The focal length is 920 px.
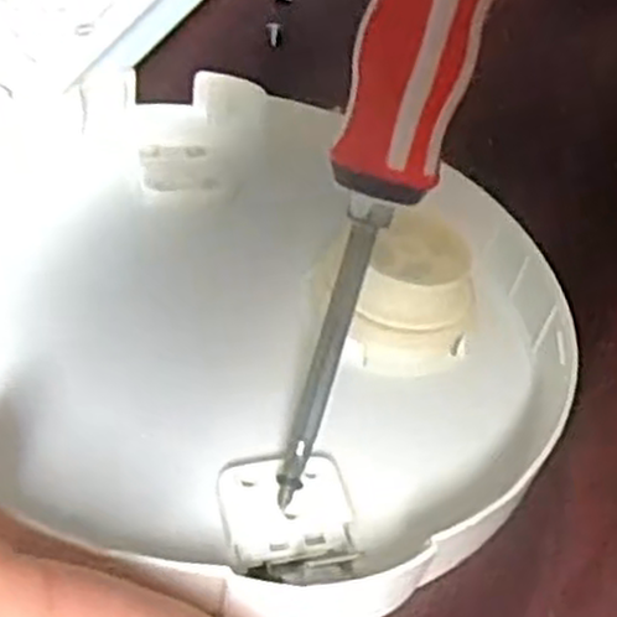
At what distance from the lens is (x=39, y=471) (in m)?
0.229

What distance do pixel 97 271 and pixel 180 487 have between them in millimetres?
90

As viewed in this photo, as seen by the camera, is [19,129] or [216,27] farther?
[216,27]

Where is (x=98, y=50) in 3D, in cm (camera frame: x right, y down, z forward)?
(-9.2, -11.4, 40.1)

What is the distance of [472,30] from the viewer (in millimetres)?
187

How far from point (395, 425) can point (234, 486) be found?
0.176 ft

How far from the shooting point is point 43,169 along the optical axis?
348 mm

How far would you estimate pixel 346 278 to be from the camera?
0.211m

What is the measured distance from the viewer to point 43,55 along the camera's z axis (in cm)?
40.3

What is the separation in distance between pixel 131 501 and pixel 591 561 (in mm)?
133

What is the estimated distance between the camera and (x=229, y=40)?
0.428 meters

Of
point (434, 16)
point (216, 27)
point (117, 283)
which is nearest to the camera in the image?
point (434, 16)

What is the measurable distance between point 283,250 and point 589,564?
0.449 feet

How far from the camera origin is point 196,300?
0.966 feet

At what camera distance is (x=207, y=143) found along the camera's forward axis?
13.95 inches

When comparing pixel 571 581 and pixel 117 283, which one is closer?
pixel 571 581

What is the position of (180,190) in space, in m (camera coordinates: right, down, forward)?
(-0.045, -0.042, 0.323)

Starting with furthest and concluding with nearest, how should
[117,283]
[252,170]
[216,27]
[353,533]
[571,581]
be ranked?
[216,27] > [252,170] > [117,283] > [571,581] > [353,533]

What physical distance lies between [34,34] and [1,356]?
206 mm

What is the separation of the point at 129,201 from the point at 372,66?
15.1cm

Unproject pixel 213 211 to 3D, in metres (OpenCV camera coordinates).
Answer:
(-0.033, -0.034, 0.323)

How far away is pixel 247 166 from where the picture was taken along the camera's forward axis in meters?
0.345
